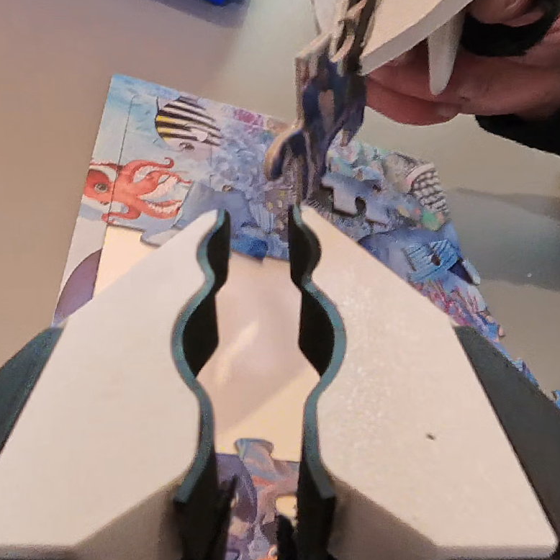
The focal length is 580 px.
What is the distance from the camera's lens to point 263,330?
0.261m

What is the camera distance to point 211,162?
316mm

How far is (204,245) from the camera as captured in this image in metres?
0.116

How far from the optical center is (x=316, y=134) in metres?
0.140

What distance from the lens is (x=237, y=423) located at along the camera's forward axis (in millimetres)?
229

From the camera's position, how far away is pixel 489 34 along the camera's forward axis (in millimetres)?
208

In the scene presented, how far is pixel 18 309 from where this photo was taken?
22.4 centimetres

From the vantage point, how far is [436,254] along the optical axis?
339mm

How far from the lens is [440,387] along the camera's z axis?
8.4cm
